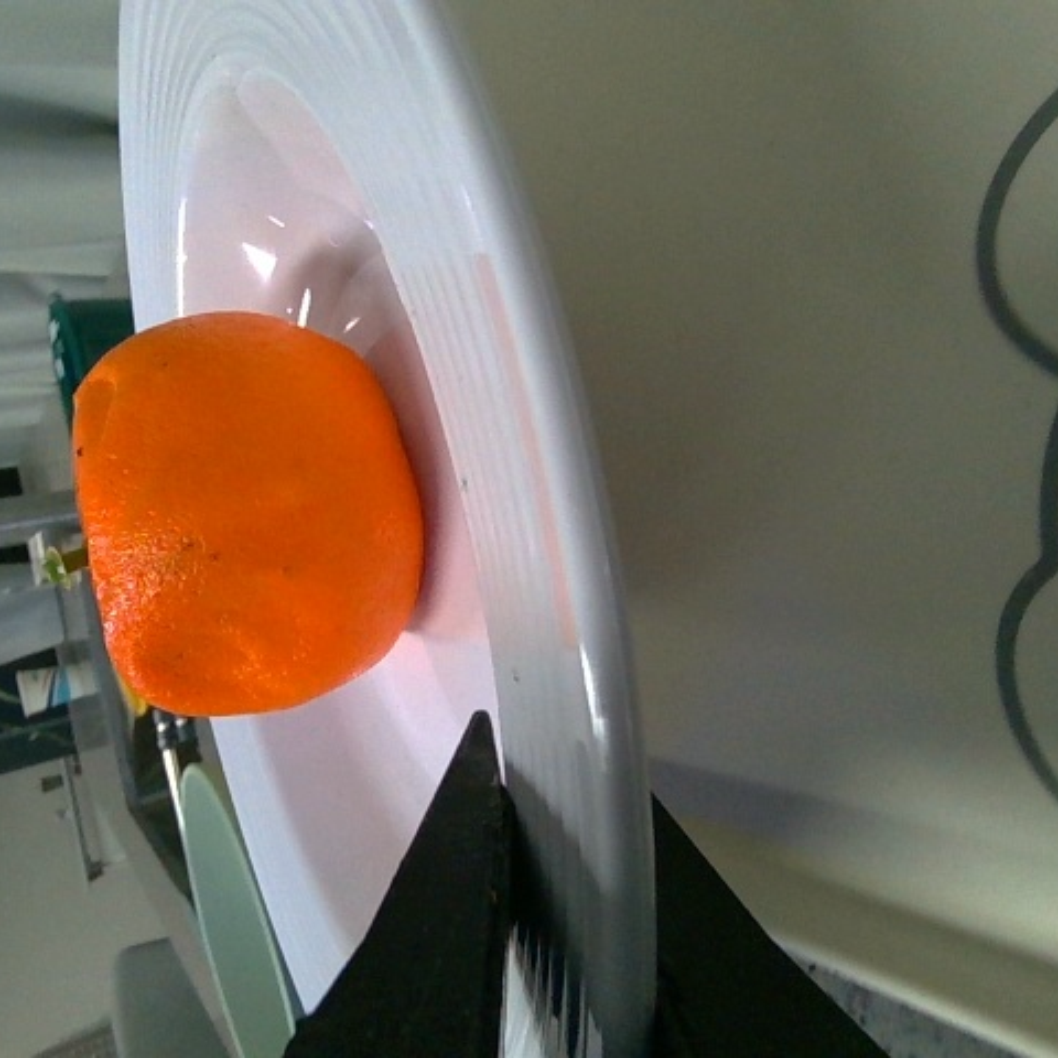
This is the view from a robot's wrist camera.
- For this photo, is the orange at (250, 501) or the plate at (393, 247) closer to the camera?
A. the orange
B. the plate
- B.
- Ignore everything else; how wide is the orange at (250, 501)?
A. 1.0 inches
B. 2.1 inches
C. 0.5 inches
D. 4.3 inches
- B.
